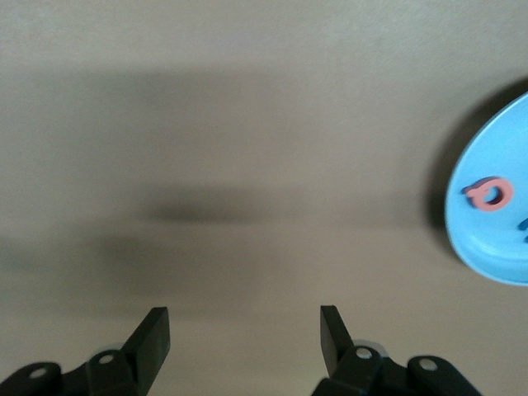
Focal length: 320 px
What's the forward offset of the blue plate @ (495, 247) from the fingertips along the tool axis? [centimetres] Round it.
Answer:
14 centimetres.
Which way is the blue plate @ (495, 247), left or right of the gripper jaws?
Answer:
Right.
